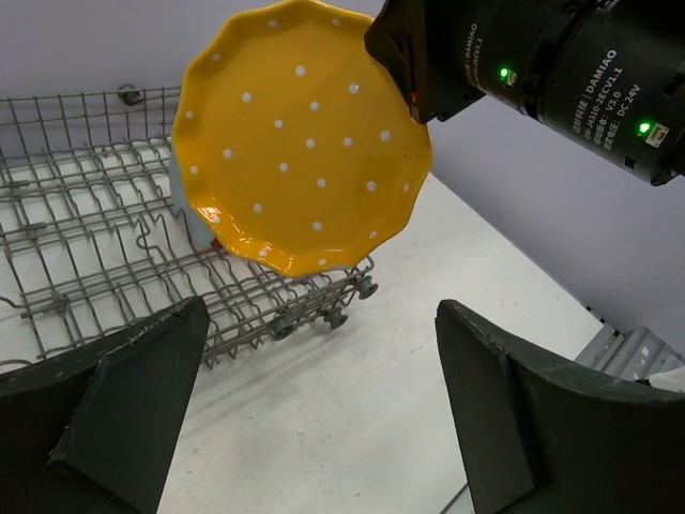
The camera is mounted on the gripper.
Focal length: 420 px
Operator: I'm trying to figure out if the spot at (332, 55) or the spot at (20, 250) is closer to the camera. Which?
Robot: the spot at (332, 55)
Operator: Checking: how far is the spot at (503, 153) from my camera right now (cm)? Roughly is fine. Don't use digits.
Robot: seventy-nine centimetres
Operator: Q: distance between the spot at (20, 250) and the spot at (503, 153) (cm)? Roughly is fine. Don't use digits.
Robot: seventy-nine centimetres
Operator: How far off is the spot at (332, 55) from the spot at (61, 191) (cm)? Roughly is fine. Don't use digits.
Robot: forty-eight centimetres
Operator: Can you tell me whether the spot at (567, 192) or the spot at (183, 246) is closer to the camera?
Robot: the spot at (183, 246)
